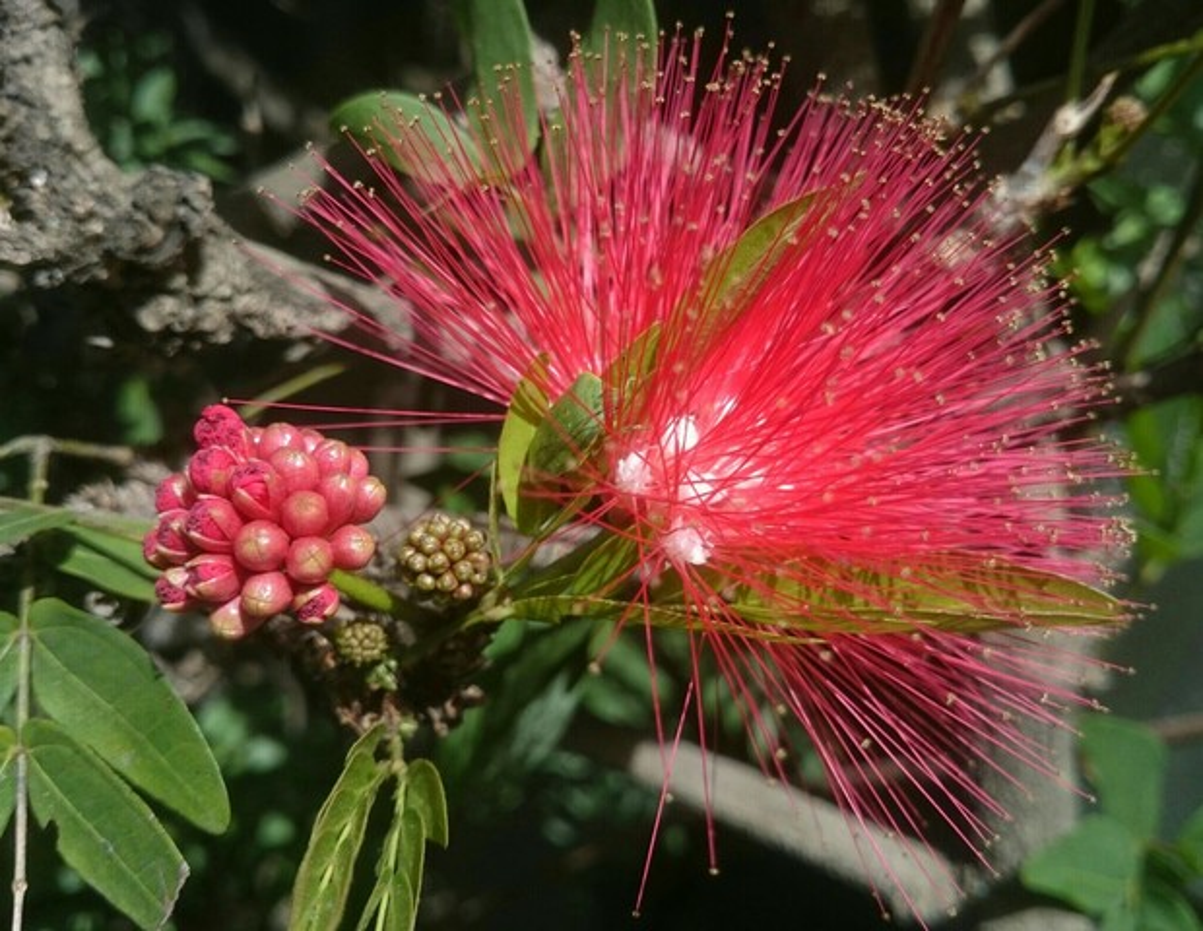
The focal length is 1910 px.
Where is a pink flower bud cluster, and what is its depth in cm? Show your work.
Location: (260, 522)
Endpoints: (156, 584), (367, 466)
Apparent size = √((367 − 156)² + (584 − 466)²) = 242 px
Real size ≈ 2.2 cm
Depth = focal length × real size / apparent size = 1910 × 2.2 / 242 = 17.4 cm
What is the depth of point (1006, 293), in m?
0.200
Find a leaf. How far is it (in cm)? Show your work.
Location: (926, 600)
Endpoints: (732, 600), (1116, 600)
Apparent size = 1116 − 732 = 384 px
Real size ≈ 3.6 cm
Depth = focal length × real size / apparent size = 1910 × 3.6 / 384 = 17.9 cm
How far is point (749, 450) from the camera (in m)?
0.194
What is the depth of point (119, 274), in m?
0.199
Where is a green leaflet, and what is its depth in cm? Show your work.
Location: (123, 710)
Endpoints: (32, 608), (226, 825)
Apparent size = √((226 − 32)² + (825 − 608)²) = 291 px
Real size ≈ 2.7 cm
Depth = focal length × real size / apparent size = 1910 × 2.7 / 291 = 17.7 cm
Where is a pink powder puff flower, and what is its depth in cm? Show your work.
Location: (780, 402)
Endpoints: (495, 105), (1072, 699)
Apparent size = √((1072 − 495)² + (699 − 105)²) = 828 px
Real size ≈ 8.4 cm
Depth = focal length × real size / apparent size = 1910 × 8.4 / 828 = 19.4 cm
